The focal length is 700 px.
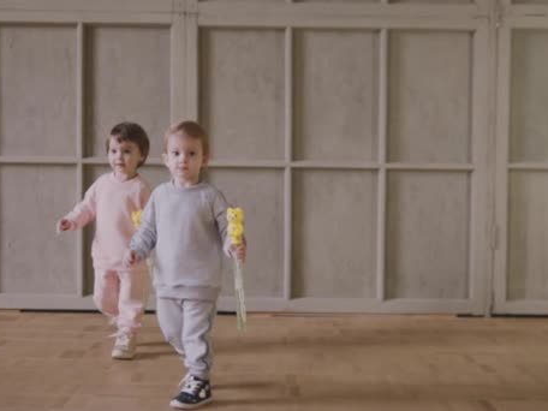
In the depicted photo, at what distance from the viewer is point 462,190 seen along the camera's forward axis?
3697mm

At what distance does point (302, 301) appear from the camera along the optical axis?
3687 millimetres

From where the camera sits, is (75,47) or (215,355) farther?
(75,47)

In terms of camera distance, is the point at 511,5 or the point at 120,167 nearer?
the point at 120,167

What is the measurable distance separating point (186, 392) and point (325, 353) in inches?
34.4

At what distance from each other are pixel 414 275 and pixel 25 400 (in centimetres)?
214

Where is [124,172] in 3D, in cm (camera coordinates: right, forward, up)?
(-64, 298, 14)

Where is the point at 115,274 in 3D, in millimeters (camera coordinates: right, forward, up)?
(-673, 2968, -294)

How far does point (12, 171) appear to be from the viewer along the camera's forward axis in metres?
3.65

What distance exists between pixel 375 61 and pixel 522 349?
5.21ft

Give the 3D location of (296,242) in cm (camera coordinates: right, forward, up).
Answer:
(12, 369, -19)

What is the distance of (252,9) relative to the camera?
3.59 metres

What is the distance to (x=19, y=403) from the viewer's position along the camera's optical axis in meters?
2.21

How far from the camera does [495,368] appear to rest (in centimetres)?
273

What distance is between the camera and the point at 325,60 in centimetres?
365

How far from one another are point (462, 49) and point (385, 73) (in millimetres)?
426

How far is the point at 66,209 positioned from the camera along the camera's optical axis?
366cm

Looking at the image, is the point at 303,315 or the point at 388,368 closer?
the point at 388,368

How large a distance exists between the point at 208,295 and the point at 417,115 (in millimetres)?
1816

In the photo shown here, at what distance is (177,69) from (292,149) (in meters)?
0.72

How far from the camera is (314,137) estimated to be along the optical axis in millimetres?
3669
